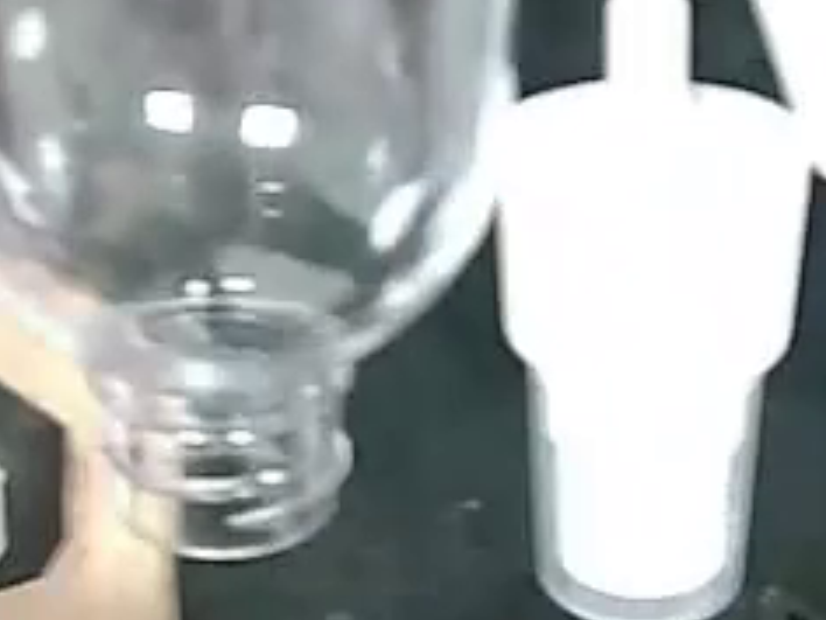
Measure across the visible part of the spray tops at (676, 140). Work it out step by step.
True span ≈ 2.4 cm
Opposite edges: (508, 119), (806, 157)
Span in pixels = sqrt((806 - 508)^2 + (157 - 119)^2) = 300 px
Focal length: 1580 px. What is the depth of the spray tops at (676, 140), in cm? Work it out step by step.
Distance from the camera = focal length * true span / span in pixels = 1580 * 2.4 / 300 = 12.6 cm
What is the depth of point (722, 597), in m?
0.153
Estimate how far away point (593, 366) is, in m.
0.128
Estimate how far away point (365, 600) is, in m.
0.156
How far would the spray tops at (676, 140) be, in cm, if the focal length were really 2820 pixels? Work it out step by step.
Distance from the camera = focal length * true span / span in pixels = 2820 * 2.4 / 300 = 22.6 cm
